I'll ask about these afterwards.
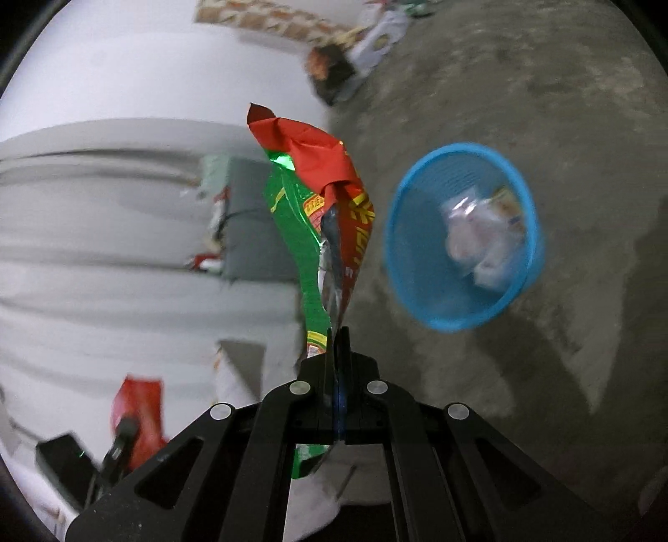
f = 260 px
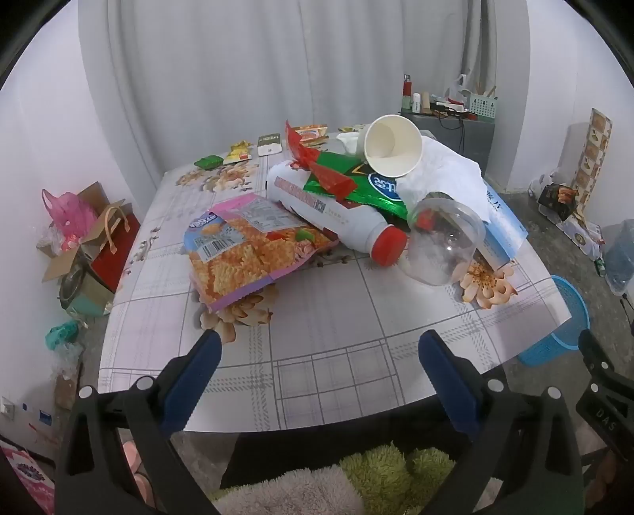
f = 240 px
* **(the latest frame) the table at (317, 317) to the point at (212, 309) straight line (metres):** 0.097
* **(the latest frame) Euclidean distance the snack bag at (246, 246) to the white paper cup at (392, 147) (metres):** 0.206
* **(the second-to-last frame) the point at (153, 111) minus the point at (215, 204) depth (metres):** -0.382
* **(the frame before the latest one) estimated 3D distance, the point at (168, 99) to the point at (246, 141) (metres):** 0.460
